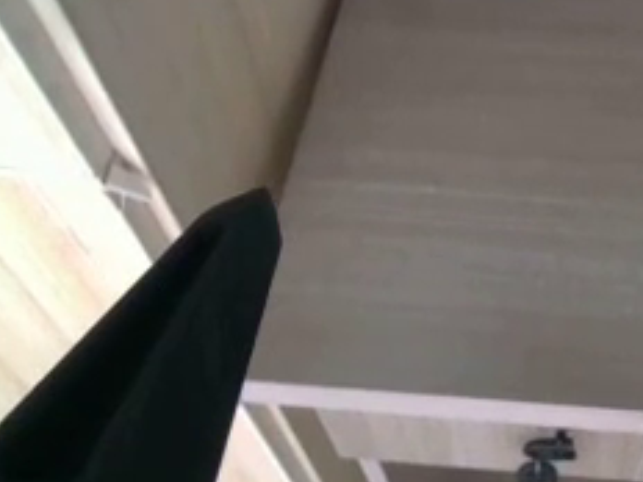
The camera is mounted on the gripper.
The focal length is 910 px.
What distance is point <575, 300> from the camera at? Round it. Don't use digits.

Forty-nine centimetres.

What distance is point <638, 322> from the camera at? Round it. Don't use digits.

Forty-seven centimetres.

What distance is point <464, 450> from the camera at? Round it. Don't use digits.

Fifty-six centimetres.

